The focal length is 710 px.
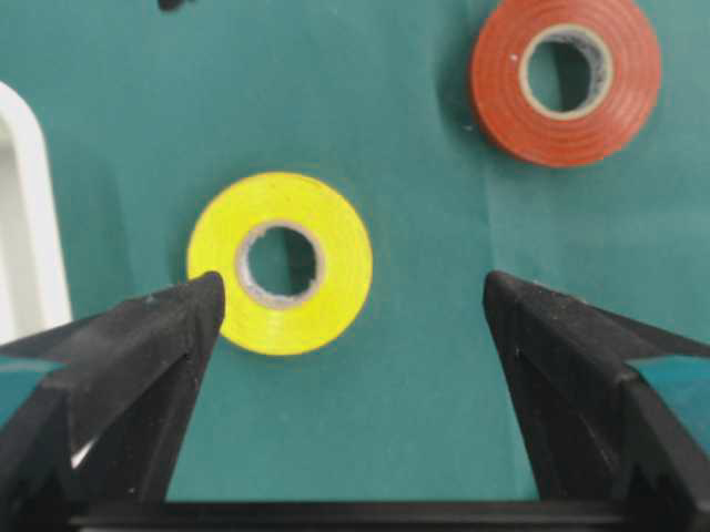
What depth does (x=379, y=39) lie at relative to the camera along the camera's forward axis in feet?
0.972

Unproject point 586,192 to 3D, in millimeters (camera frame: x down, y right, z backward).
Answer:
(-29, 103, -299)

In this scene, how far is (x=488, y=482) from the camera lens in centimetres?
31.1

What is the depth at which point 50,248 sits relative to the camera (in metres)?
0.267

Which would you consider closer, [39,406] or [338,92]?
[39,406]

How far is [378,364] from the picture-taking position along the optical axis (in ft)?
1.011

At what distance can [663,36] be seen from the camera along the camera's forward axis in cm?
29.2

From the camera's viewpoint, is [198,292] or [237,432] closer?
[198,292]

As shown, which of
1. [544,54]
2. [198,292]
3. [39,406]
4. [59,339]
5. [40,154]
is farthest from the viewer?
[544,54]

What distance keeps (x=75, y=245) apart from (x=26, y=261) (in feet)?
0.074

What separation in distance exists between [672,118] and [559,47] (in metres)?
0.057

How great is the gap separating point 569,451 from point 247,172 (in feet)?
0.676

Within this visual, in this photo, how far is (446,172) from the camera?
300 millimetres

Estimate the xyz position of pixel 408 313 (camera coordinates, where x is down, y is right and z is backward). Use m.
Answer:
(0.023, 0.028, -0.306)

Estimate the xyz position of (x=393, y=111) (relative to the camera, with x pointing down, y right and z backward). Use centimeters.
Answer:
(-6.3, 2.1, -29.9)

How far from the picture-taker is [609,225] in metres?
0.300

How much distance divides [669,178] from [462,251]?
0.303 ft

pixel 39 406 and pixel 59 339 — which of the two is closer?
pixel 39 406

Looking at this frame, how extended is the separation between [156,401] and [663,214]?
241 millimetres

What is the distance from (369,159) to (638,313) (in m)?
0.133

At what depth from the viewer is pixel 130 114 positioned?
0.302 meters

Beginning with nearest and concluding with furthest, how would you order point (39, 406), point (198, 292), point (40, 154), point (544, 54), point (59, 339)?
1. point (39, 406)
2. point (59, 339)
3. point (198, 292)
4. point (40, 154)
5. point (544, 54)

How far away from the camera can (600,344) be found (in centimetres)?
11.1
